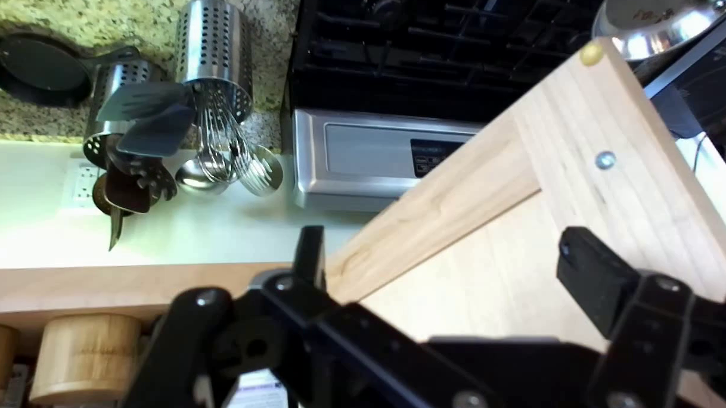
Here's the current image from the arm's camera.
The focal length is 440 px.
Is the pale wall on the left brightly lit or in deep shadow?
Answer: brightly lit
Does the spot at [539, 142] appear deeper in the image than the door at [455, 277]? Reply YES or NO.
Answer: NO
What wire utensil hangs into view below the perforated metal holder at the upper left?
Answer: whisk
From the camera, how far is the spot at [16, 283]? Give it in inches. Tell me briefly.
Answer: About 15.4 in.
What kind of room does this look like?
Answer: a kitchen
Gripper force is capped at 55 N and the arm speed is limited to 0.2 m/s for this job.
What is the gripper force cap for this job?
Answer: 55 N
